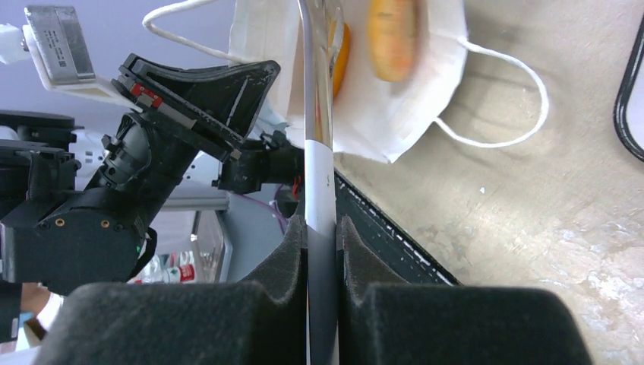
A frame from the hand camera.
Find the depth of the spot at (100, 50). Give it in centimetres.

roughly 59.6 cm

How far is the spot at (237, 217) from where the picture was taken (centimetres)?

roughly 83.3 cm

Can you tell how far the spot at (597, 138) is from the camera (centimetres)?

roughly 25.2 cm

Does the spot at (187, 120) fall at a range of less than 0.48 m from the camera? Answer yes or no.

yes

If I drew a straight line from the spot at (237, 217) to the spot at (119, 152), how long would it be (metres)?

roughly 0.599 m

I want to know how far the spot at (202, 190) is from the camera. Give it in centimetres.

roughly 80.8 cm

